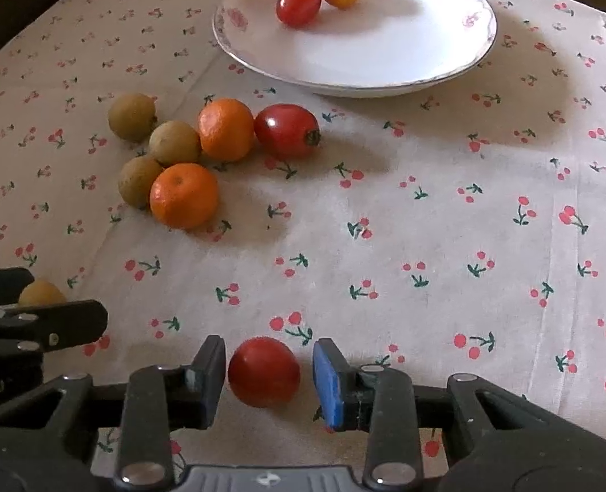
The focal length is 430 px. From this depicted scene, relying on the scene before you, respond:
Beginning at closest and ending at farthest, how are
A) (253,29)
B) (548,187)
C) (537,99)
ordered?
(548,187) → (537,99) → (253,29)

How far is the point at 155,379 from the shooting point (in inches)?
3.46

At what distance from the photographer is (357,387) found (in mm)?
103

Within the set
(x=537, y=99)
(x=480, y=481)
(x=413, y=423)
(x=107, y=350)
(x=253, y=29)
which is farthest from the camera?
(x=253, y=29)

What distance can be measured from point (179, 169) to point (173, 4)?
0.229 metres

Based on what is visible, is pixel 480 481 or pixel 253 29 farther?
pixel 253 29

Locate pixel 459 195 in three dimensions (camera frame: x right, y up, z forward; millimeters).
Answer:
(81, 26, 209)

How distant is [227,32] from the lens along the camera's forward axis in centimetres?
24.7

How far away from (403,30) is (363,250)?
6.88 inches

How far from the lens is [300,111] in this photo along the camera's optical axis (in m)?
0.213

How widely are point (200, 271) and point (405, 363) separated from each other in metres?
0.104

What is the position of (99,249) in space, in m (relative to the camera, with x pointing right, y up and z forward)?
(-0.109, -0.002, 0.212)

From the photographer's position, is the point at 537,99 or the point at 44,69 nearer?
the point at 537,99

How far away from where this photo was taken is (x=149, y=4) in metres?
0.334

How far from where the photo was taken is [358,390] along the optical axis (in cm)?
10.1

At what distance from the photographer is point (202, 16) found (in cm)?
31.1

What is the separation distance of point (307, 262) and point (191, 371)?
4.12 inches

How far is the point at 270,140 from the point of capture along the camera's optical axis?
21.5 cm

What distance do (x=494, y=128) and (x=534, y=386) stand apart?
14.7 centimetres

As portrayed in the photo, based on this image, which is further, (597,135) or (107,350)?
(597,135)

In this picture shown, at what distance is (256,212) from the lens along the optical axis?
0.707ft

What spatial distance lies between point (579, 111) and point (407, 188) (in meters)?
0.146

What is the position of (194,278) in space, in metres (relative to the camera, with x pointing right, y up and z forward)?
(-0.052, -0.016, 0.200)
